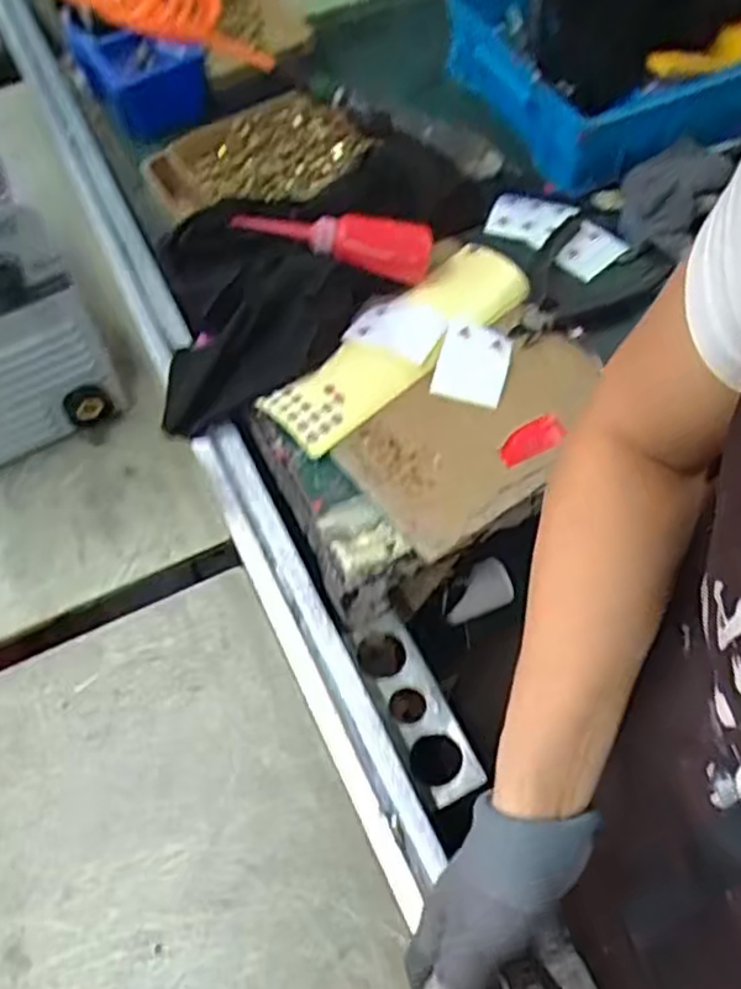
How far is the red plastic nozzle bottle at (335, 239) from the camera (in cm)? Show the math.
Edge pixels: (232, 217), (423, 280)
Actual span ≈ 17.9 cm
Apparent span = √((423 − 232)² + (280 − 217)²) = 201 px
Focal length ≈ 780 px
Distance from the camera = focal length × actual span ÷ apparent span = 780 × 17.9 ÷ 201 = 69.5 cm
